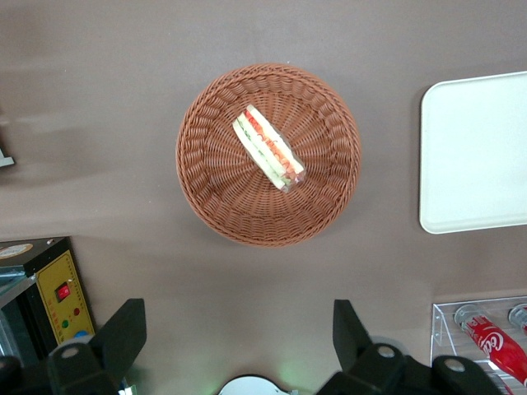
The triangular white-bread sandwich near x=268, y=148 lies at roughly 458 millimeters from the camera.
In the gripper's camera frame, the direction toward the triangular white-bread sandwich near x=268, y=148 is up.
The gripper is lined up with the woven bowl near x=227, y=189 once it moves 53 millimeters left and 6 millimeters up.
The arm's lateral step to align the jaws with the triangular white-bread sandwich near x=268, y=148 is 17 millimeters right.
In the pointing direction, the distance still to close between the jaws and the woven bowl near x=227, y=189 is 408 millimeters.
